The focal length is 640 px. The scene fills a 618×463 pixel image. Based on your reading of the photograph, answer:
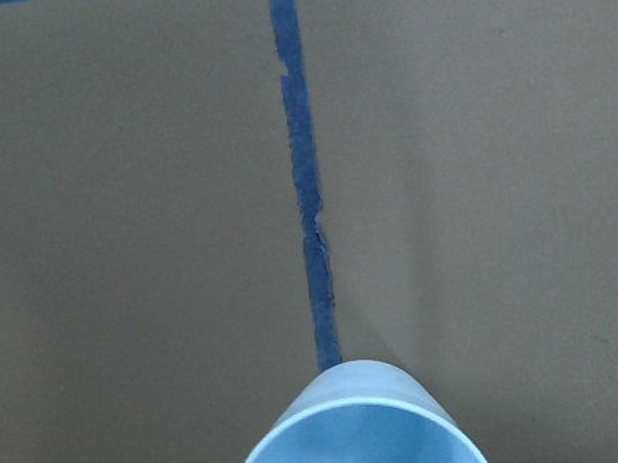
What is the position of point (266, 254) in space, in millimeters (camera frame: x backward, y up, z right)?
(-252, -9, -16)

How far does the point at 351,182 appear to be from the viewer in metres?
0.247

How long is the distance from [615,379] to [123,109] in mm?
219

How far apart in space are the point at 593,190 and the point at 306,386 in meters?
0.132

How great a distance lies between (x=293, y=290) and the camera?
252 millimetres

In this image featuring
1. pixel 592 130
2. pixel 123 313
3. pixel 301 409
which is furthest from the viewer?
pixel 123 313

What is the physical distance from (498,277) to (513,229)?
2.0 cm

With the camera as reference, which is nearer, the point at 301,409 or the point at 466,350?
the point at 301,409

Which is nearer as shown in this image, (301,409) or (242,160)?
(301,409)

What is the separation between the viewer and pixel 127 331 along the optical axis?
0.259 metres

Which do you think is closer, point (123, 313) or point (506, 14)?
point (506, 14)

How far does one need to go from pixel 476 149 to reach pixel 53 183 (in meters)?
0.165

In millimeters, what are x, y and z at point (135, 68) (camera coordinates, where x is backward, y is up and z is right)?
(-253, 62, -66)

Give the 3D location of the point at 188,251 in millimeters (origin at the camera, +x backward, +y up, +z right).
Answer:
(-255, -8, -47)

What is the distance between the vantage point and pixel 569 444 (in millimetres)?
245

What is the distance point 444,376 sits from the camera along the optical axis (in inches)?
9.76

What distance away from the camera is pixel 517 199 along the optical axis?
0.793 feet

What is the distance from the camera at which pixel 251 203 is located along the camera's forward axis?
0.825 feet

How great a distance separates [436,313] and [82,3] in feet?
0.593

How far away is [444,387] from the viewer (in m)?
0.248

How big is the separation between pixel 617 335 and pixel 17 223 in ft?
0.788

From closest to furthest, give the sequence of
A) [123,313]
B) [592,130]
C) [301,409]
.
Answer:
[301,409] → [592,130] → [123,313]

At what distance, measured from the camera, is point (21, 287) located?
0.859ft
